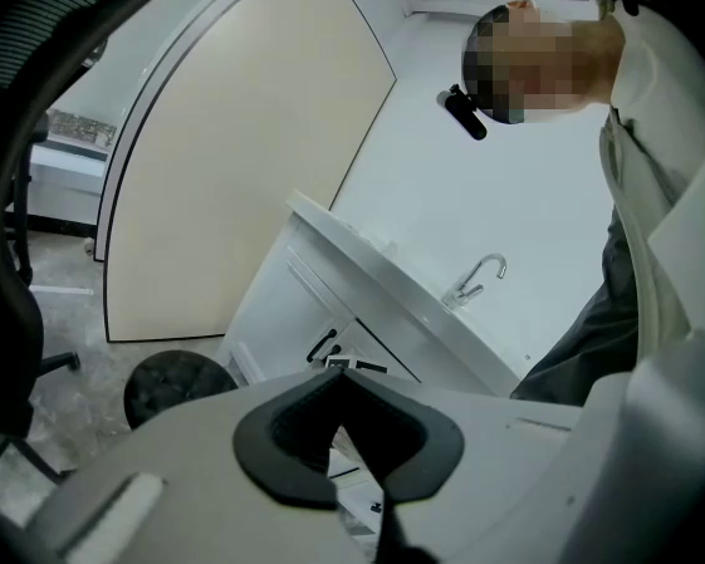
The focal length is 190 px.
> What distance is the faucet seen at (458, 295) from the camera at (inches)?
Maybe 25.2in.
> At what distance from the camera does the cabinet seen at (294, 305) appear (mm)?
Around 500mm.
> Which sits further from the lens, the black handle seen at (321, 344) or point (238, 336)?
That would be point (238, 336).
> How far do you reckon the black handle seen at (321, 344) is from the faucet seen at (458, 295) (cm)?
approx 50.6cm
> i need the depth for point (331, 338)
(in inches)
It's 17.5in away.
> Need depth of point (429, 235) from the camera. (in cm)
Estimated at 77.7cm.
